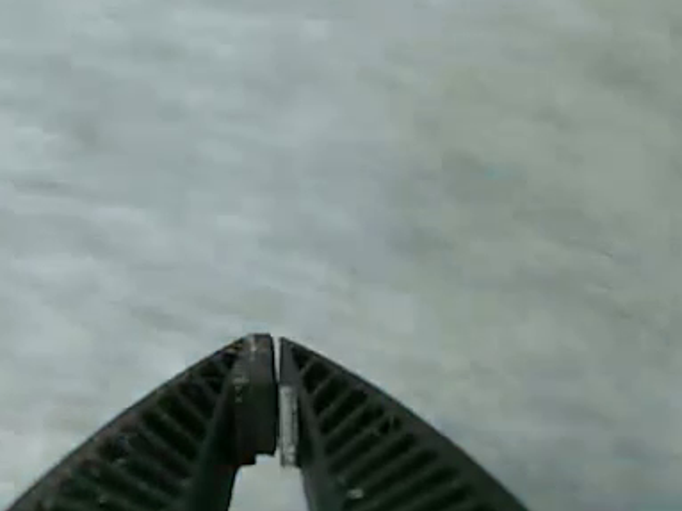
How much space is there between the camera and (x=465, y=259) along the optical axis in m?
0.172

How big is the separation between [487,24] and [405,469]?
10.3cm

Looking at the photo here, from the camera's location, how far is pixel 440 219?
0.558 feet

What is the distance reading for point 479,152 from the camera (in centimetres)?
16.9

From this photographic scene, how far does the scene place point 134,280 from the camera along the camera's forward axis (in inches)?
6.43

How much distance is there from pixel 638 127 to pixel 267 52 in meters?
0.079

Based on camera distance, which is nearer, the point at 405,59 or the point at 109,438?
the point at 109,438

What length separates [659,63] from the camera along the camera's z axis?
0.171 meters

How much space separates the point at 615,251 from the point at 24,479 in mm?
132

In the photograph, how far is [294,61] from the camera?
161mm

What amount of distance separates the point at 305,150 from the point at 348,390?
0.068 meters

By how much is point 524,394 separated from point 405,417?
0.265ft

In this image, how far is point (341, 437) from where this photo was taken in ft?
0.337

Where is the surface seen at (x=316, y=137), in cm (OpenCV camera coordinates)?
(-0.5, -2.4, 16.4)

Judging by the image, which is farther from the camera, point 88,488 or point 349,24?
point 349,24

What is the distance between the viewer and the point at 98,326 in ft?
0.537

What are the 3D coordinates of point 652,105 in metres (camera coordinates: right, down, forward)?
(0.065, -0.031, 0.172)

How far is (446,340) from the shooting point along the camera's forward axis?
0.571ft

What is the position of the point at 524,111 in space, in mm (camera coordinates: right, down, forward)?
(38, -30, 169)

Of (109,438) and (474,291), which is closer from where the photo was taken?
(109,438)
